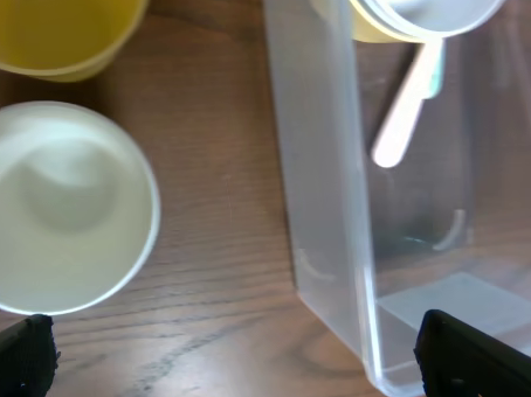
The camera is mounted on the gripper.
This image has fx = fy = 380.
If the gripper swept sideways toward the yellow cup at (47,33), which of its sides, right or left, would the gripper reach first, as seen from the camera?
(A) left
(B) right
B
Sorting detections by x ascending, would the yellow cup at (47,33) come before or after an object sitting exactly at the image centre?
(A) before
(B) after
A
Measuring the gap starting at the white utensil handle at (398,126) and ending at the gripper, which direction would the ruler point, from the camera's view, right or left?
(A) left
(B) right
A
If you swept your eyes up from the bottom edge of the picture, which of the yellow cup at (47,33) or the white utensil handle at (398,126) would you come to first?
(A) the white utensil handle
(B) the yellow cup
A
